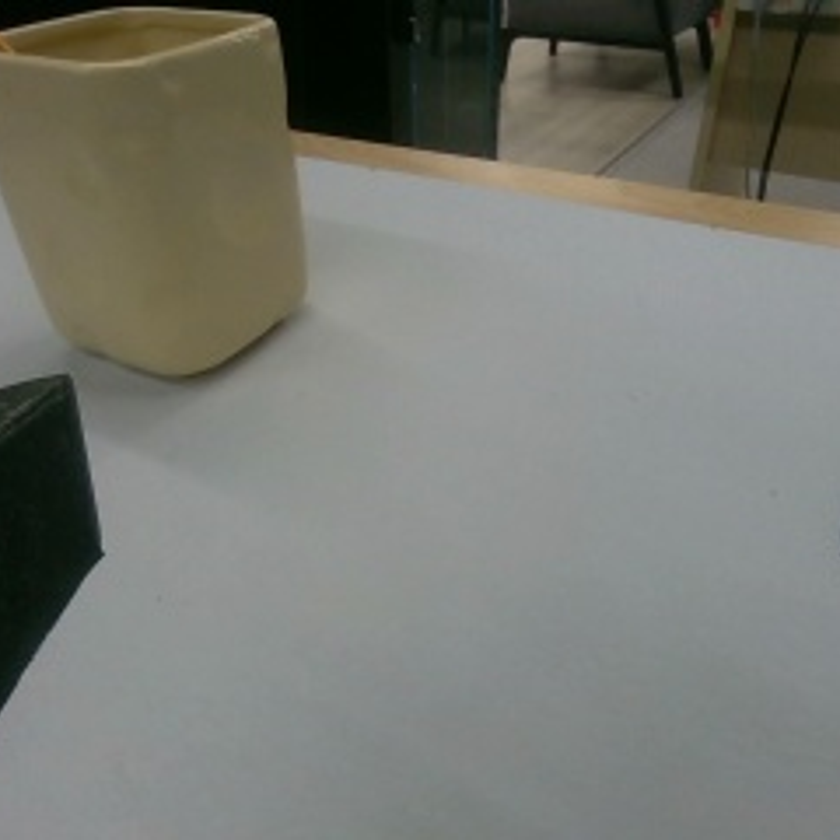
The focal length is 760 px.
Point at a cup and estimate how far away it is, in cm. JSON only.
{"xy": [131, 106], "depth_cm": 21.8}
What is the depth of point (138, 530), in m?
0.222
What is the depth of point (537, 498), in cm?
22.7
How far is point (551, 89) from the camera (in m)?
3.244
